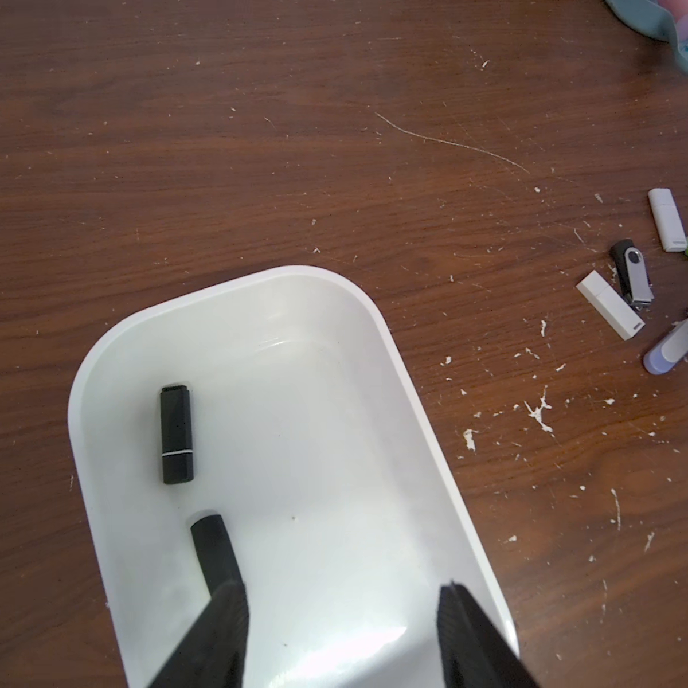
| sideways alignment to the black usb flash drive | Left 4.1in. |
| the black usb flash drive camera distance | 9.4in. |
